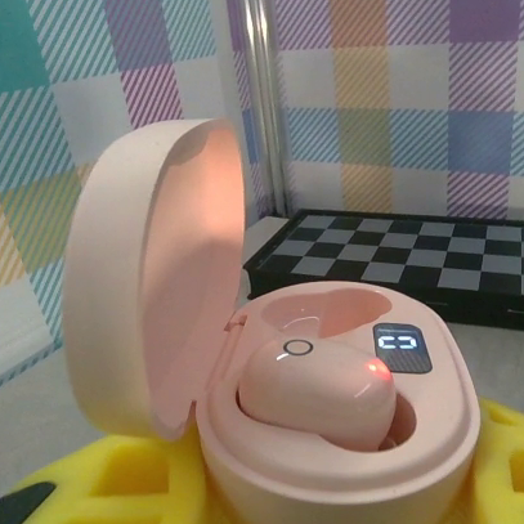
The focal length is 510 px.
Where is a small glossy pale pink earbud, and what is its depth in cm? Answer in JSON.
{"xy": [327, 389], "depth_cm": 6.2}
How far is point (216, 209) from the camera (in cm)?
9.4
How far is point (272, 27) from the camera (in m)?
0.77
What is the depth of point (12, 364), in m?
0.51
